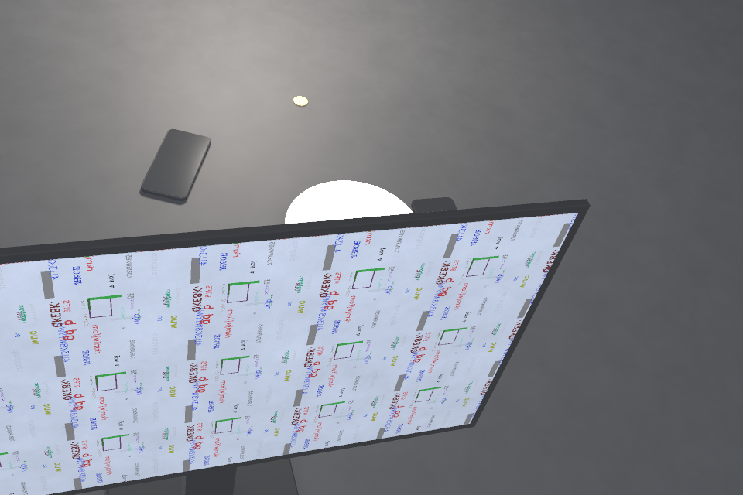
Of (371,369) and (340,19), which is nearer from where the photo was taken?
(371,369)

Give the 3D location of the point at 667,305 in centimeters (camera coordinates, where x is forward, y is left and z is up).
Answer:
(139.0, -47.3, -9.3)

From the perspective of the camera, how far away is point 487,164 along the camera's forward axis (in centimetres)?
154.0

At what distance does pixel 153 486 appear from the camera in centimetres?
103.0

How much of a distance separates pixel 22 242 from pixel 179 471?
1.678ft

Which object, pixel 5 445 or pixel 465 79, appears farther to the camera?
pixel 465 79

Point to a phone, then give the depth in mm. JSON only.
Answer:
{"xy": [176, 165], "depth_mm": 1390}

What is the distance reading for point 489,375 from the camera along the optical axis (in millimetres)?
933

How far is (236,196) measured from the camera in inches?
54.33

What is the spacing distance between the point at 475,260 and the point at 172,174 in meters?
0.746

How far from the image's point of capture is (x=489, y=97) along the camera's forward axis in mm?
1673

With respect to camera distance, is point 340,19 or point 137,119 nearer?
point 137,119

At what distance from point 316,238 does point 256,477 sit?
1.599ft

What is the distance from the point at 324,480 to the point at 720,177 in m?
0.995

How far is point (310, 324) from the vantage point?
0.767m

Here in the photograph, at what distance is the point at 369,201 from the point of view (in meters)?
1.411

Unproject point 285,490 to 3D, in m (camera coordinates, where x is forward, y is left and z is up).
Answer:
(1.056, 0.104, -0.295)

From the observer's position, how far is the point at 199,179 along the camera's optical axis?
139.0 cm
